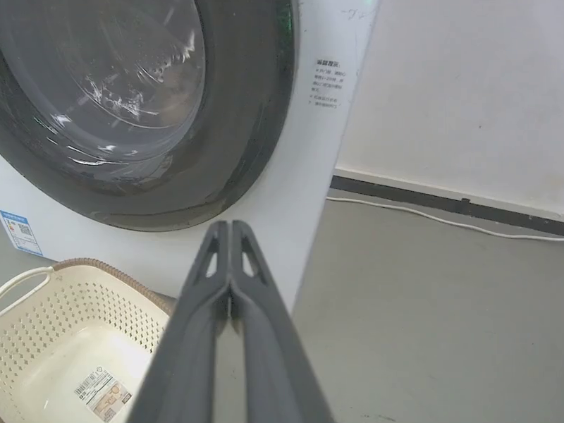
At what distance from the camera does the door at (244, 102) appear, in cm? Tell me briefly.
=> I'd estimate 34 centimetres.
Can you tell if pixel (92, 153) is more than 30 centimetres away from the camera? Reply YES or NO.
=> YES
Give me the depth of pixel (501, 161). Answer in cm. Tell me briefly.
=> That's 93 centimetres.
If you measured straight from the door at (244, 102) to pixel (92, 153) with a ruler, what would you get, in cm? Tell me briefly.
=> roughly 27 centimetres
